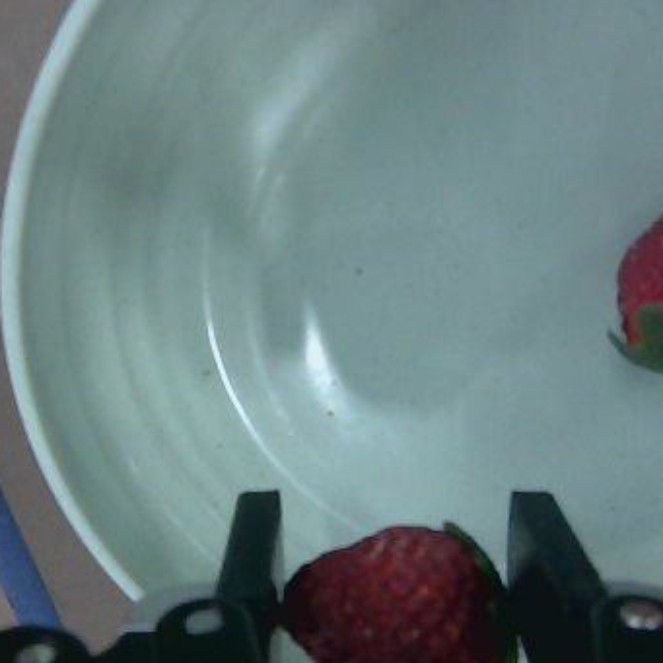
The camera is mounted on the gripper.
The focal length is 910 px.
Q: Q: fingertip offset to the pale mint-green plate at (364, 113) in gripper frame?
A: That's 0.7 centimetres left, 7.3 centimetres up and 0.7 centimetres forward.
